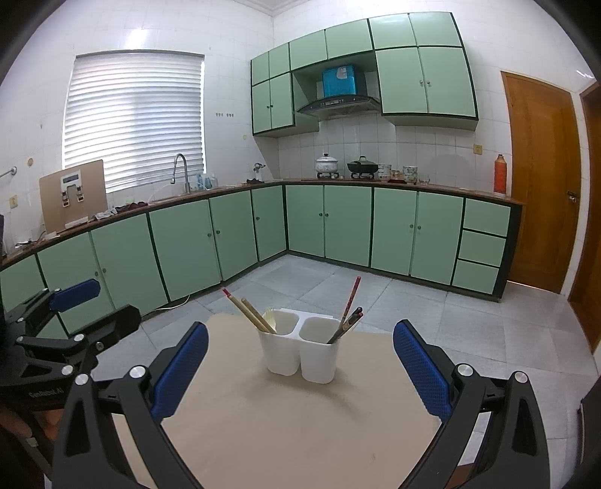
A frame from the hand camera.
the surface at column 432, row 317 camera distance: 129 cm
the surface at column 269, row 126 camera distance: 223 cm
the surface at column 434, row 285 camera distance: 162 cm
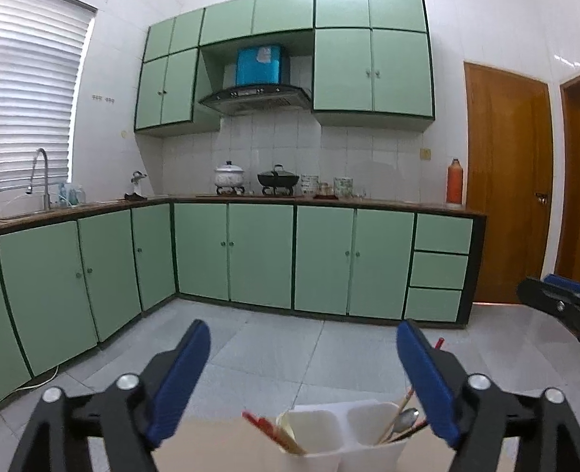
the surface at column 534, row 110 camera distance: 164 cm
the surface at column 268, row 168 camera distance: 235 cm
the surface at column 438, row 270 camera distance: 161 cm
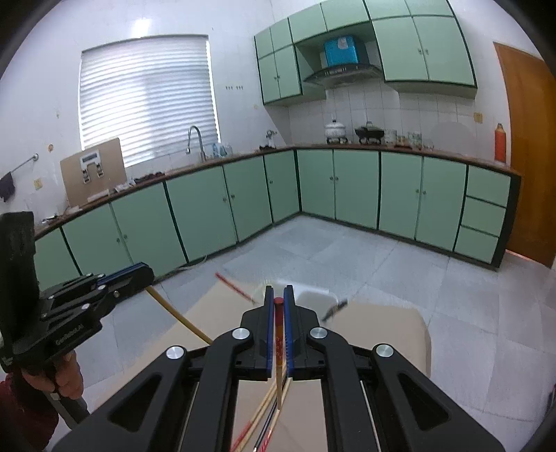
the surface at column 388, row 274 camera distance: 129 cm
the surface at column 376, row 254 camera distance: 153 cm
the surface at column 218, row 173 camera distance: 158 cm
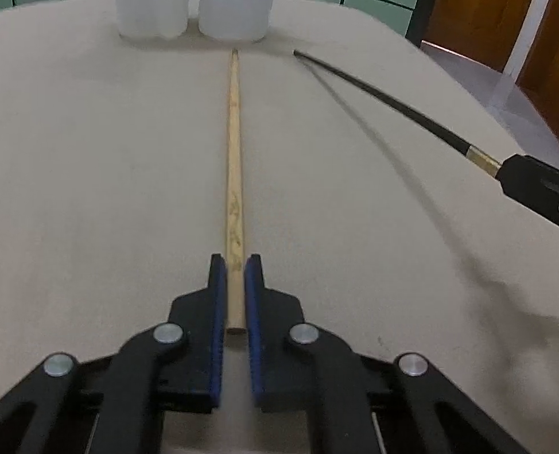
the surface at column 418, row 85 camera distance: 30 cm
the surface at column 317, row 256 camera distance: 15 cm
the surface at column 15, row 79 camera distance: 20 cm
